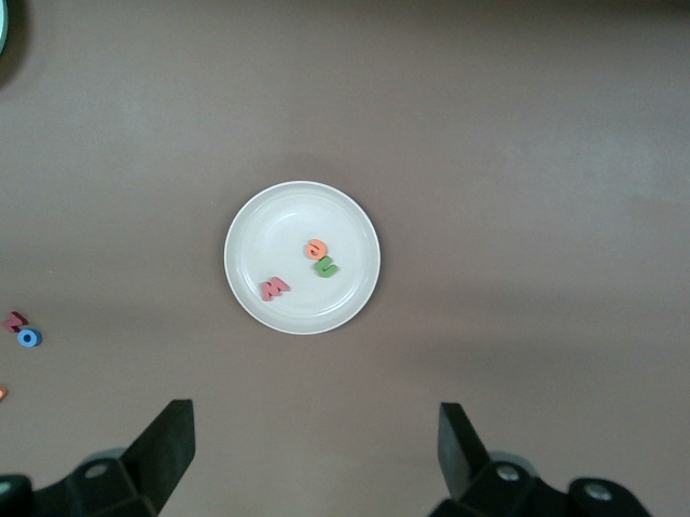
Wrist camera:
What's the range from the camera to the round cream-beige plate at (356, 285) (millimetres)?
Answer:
About 552mm
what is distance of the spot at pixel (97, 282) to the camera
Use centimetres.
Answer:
About 56.1cm
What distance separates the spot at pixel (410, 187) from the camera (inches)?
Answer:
About 21.5in
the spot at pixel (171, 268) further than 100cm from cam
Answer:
No
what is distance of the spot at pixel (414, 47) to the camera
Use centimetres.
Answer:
About 52.0cm
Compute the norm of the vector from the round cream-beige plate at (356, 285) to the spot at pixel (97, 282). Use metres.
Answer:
About 0.350m
